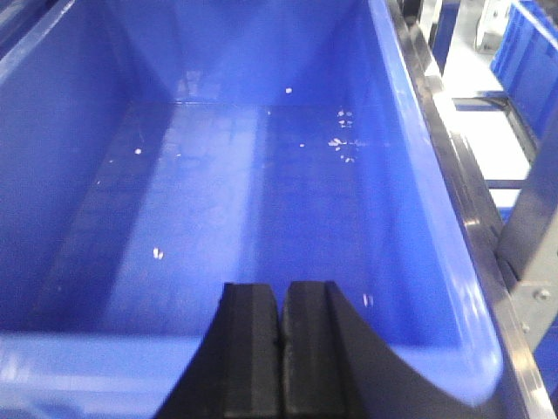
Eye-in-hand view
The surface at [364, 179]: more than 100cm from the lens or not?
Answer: no
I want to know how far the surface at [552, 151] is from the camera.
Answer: 33.7cm
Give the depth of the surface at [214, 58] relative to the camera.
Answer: 58.1cm
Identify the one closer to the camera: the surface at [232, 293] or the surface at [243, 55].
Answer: the surface at [232, 293]
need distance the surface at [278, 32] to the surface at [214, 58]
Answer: 9.3cm
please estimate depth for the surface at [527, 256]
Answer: 36.8cm
